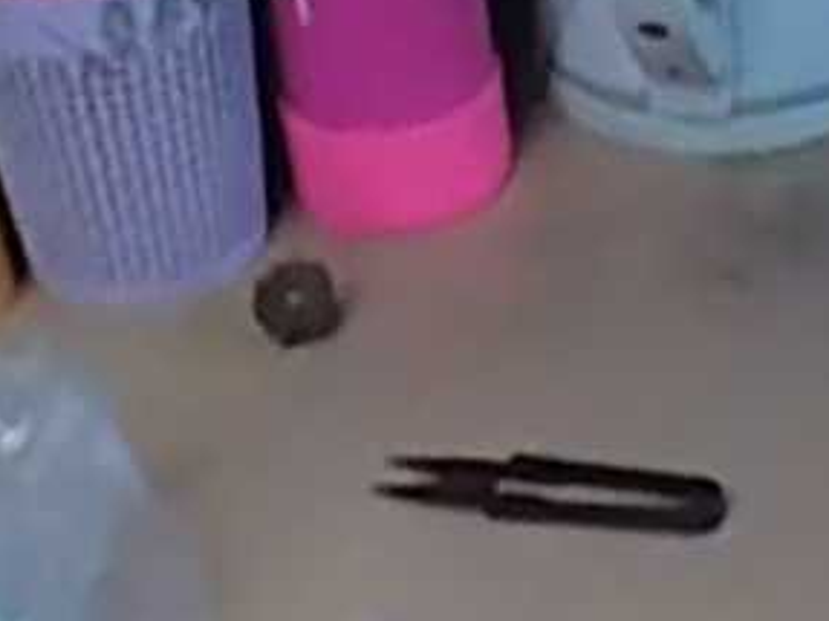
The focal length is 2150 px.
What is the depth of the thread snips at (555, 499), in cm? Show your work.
Edges: (385, 473), (729, 511)
True size ≈ 9.8 cm
Size in the image = √((729 − 385)² + (511 − 473)²) = 346 px
Distance = focal length × true size / size in the image = 2150 × 9.8 / 346 = 60.9 cm
